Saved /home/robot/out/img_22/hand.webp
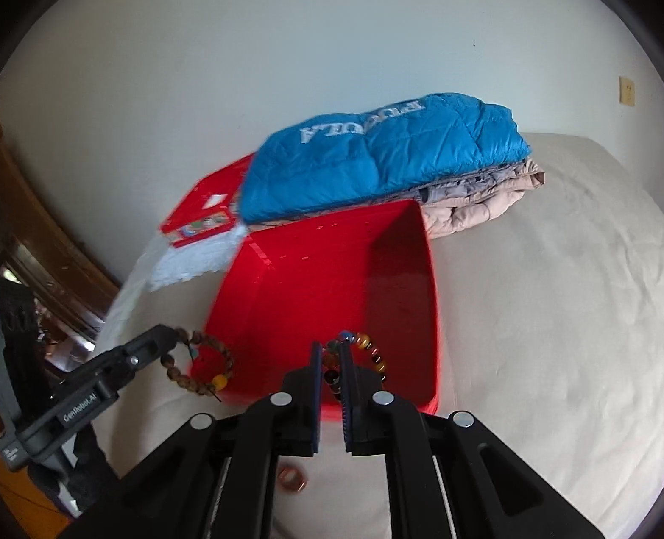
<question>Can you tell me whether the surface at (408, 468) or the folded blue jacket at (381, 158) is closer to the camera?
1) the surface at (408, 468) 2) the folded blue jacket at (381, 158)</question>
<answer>1) the surface at (408, 468)</answer>
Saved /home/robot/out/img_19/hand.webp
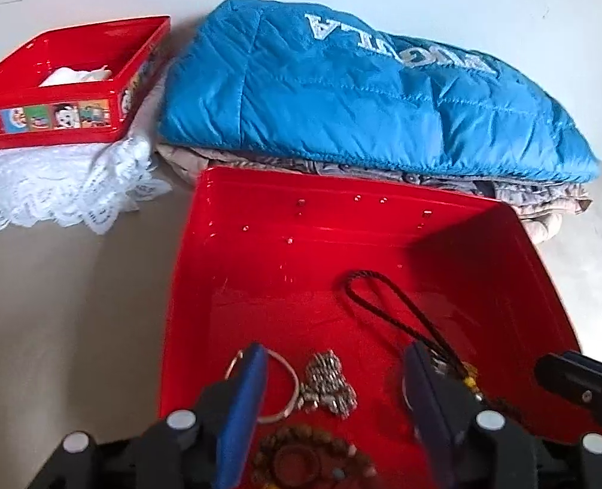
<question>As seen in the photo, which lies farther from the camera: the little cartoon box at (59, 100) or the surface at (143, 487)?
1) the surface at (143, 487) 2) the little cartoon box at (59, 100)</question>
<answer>2) the little cartoon box at (59, 100)</answer>
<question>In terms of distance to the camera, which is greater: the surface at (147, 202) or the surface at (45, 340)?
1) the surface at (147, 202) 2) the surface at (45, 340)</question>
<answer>1) the surface at (147, 202)</answer>
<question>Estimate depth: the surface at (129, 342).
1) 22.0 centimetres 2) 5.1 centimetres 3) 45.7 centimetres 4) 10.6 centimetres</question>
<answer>1) 22.0 centimetres</answer>
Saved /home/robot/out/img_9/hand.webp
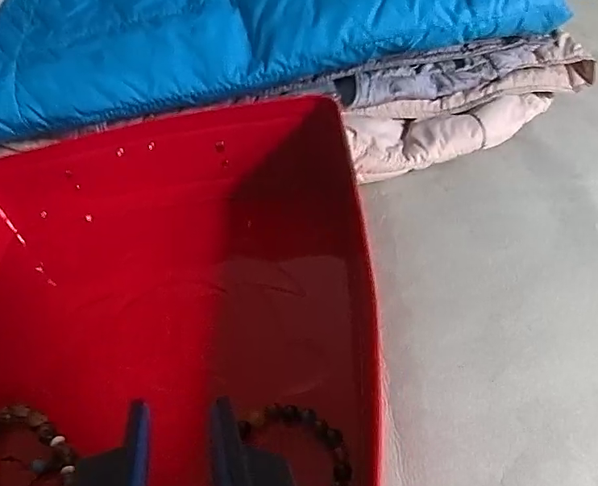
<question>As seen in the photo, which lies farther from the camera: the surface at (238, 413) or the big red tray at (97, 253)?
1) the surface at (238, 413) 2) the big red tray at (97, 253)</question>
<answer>2) the big red tray at (97, 253)</answer>
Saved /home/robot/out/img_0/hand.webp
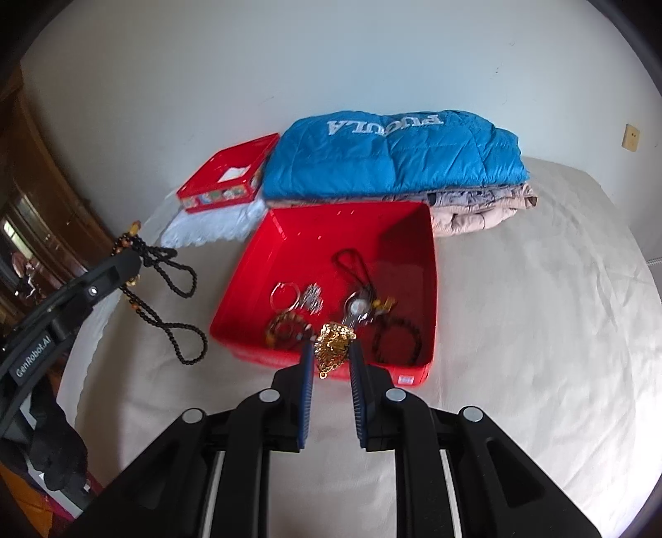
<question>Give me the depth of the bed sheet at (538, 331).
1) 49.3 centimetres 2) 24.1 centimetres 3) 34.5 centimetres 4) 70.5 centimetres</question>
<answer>2) 24.1 centimetres</answer>
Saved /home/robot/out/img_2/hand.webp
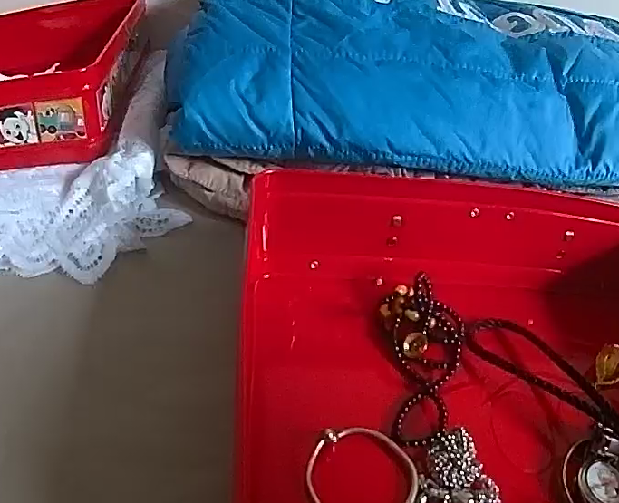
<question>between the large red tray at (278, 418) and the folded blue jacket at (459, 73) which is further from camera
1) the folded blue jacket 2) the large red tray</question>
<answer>1) the folded blue jacket</answer>
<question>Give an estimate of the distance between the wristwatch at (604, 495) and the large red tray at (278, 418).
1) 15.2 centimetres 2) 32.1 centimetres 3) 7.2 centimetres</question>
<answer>1) 15.2 centimetres</answer>
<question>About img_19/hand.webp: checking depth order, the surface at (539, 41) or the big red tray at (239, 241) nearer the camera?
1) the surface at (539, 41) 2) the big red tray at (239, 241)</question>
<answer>2) the big red tray at (239, 241)</answer>
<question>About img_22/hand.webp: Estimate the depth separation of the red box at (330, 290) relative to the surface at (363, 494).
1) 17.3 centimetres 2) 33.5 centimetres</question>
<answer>1) 17.3 centimetres</answer>
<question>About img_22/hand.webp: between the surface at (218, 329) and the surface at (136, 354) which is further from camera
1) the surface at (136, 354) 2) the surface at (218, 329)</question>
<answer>2) the surface at (218, 329)</answer>
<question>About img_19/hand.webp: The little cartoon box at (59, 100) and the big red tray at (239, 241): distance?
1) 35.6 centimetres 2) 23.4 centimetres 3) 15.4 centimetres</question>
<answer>2) 23.4 centimetres</answer>
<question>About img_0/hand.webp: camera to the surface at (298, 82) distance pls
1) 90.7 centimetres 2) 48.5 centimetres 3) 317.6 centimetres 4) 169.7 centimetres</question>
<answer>2) 48.5 centimetres</answer>
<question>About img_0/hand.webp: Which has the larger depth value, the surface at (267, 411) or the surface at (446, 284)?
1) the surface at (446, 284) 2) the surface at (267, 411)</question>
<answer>1) the surface at (446, 284)</answer>
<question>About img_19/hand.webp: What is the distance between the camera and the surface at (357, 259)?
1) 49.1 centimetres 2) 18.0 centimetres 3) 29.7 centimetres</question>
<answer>3) 29.7 centimetres</answer>
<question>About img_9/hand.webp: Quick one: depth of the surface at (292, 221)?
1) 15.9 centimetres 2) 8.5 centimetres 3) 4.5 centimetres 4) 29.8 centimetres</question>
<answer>4) 29.8 centimetres</answer>
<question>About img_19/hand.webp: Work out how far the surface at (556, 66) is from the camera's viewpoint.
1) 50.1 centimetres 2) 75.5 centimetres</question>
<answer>1) 50.1 centimetres</answer>
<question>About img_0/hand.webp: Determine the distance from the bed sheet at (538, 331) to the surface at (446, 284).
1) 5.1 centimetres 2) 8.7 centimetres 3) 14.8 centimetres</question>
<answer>3) 14.8 centimetres</answer>
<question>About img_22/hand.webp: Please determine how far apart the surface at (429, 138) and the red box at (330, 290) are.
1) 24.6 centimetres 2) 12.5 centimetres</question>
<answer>1) 24.6 centimetres</answer>
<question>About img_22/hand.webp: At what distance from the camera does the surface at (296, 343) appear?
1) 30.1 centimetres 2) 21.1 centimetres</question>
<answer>1) 30.1 centimetres</answer>
